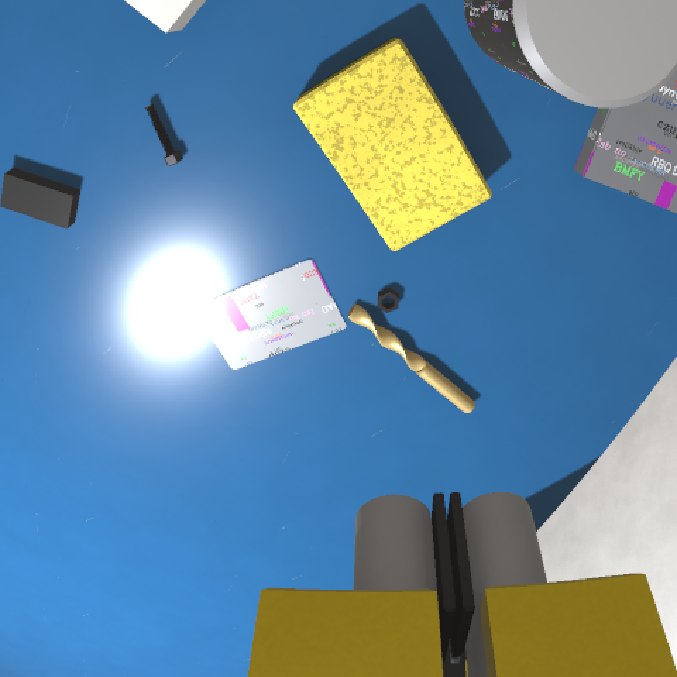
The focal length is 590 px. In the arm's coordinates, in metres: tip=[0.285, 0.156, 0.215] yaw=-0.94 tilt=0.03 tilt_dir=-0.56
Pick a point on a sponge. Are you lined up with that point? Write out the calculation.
Sponge: pixel (392, 144)
Spot straight below the gripper: (381, 144)
Error right in the image ≈ 0.006 m
Error up in the image ≈ -0.001 m
Image right, in the arm's axes = (cos(yaw), sin(yaw)) = (cos(-0.94), sin(-0.94)) = (0.590, -0.808)
Image up, in the arm's axes = (-sin(yaw), cos(yaw)) = (0.808, 0.590)
Move = error right × image right + error up × image up = 0.006 × (0.590, -0.808) + (-0.001) × (0.808, 0.590) = (0.003, -0.005) m
Target = tip + move = (0.285, 0.156) + (0.003, -0.005) = (0.288, 0.151) m
Distance to move = √(0.003² + (-0.005)²) = 0.006 m
Lined up (within 0.02 m)? 0.006 < 0.02, so yes
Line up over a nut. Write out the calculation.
Nut: pixel (391, 305)
Spot straight below the gripper: (381, 144)
Error right in the image ≈ 0.006 m
Error up in the image ≈ -0.107 m
Image right, in the arm's axes = (cos(yaw), sin(yaw)) = (cos(-0.94), sin(-0.94)) = (0.590, -0.808)
Image up, in the arm's axes = (-sin(yaw), cos(yaw)) = (0.808, 0.590)
Move = error right × image right + error up × image up = 0.006 × (0.590, -0.808) + (-0.107) × (0.808, 0.590) = (-0.083, -0.068) m
Target = tip + move = (0.285, 0.156) + (-0.083, -0.068) = (0.202, 0.088) m
Distance to move = √((-0.083)² + (-0.068)²) = 0.107 m
Lined up to begin with (within 0.02 m)? 0.107 ≥ 0.02, so no
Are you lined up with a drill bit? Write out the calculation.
Drill bit: pixel (413, 360)
Spot straight below the gripper: (381, 144)
Error right in the image ≈ 0.021 m
Error up in the image ≈ -0.147 m
Image right, in the arm's axes = (cos(yaw), sin(yaw)) = (cos(-0.94), sin(-0.94)) = (0.590, -0.808)
Image up, in the arm's axes = (-sin(yaw), cos(yaw)) = (0.808, 0.590)
Move = error right × image right + error up × image up = 0.021 × (0.590, -0.808) + (-0.147) × (0.808, 0.590) = (-0.106, -0.104) m
Target = tip + move = (0.285, 0.156) + (-0.106, -0.104) = (0.179, 0.052) m
Distance to move = √((-0.106)² + (-0.104)²) = 0.148 m
Lined up (within 0.02 m)? 0.148 ≥ 0.02, so no
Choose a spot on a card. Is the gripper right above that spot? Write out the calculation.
Card: pixel (271, 315)
Spot straight below the gripper: (381, 144)
Error right in the image ≈ -0.070 m
Error up in the image ≈ -0.114 m
Image right, in the arm's axes = (cos(yaw), sin(yaw)) = (cos(-0.94), sin(-0.94)) = (0.590, -0.808)
Image up, in the arm's axes = (-sin(yaw), cos(yaw)) = (0.808, 0.590)
Move = error right × image right + error up × image up = -0.070 × (0.590, -0.808) + (-0.114) × (0.808, 0.590) = (-0.133, -0.011) m
Target = tip + move = (0.285, 0.156) + (-0.133, -0.011) = (0.152, 0.145) m
Distance to move = √((-0.133)² + (-0.011)²) = 0.133 m
Lined up (within 0.02 m)? 0.133 ≥ 0.02, so no
